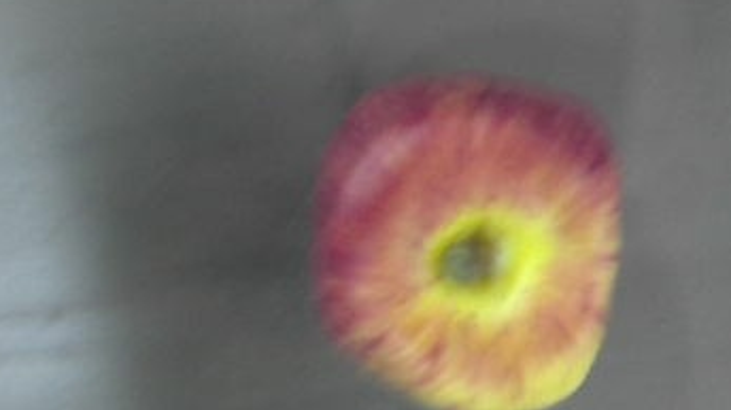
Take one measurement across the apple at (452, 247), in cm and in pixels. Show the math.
Real size ≈ 5.8 cm
Endpoints: (316, 242), (617, 253)
Apparent size = √((617 - 316)² + (253 - 242)²) = 301 px
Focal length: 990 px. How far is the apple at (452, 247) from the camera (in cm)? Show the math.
Depth = focal length · real size / apparent size = 990 · 5.8 / 301 = 19.1 cm
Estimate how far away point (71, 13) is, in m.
0.238
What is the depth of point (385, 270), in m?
0.184
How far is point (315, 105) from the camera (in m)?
0.239
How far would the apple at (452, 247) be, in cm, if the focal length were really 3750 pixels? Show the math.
Depth = focal length · real size / apparent size = 3750 · 5.8 / 301 = 72.3 cm
